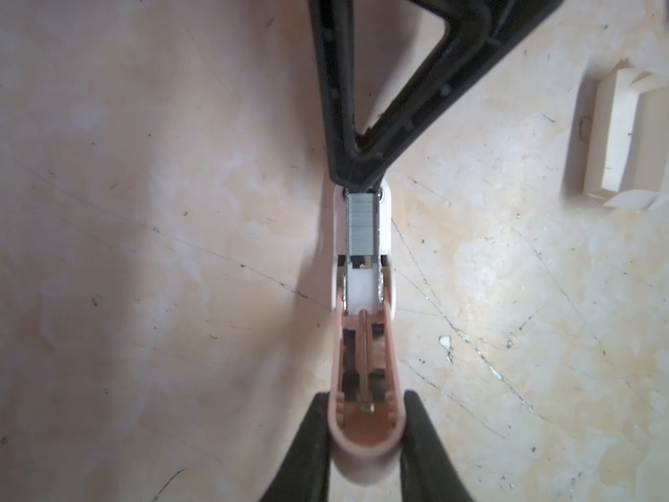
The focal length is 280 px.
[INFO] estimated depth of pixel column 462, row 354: 5.7 inches
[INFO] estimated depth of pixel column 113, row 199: 5.7 inches
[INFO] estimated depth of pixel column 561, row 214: 5.4 inches
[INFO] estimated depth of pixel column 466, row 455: 5.9 inches
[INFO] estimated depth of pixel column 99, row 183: 5.7 inches
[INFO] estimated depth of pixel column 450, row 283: 5.6 inches
